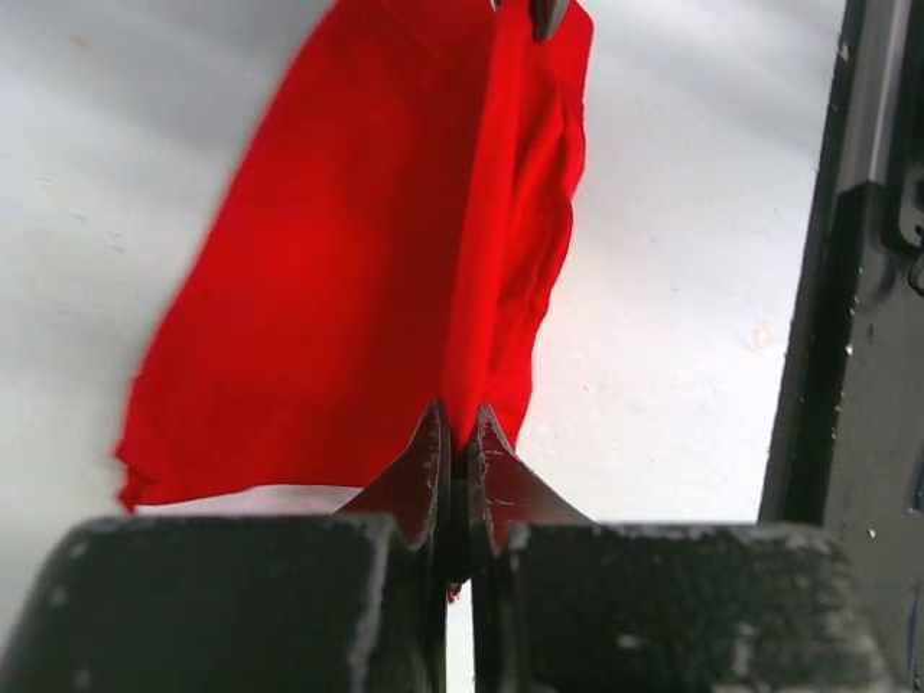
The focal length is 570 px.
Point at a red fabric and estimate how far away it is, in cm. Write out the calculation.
Position in the image: (373, 275)
Edge pixels: (215, 221), (546, 305)
Size in pixels = √((546 − 215)² + (305 − 221)²) = 341 px
Physical size ≈ 12.9 cm
Distance from the camera = focal length × physical size / size in pixels = 570 × 12.9 / 341 = 21.6 cm
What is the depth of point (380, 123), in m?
0.226
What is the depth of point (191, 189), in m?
0.202
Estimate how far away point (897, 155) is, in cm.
31.3
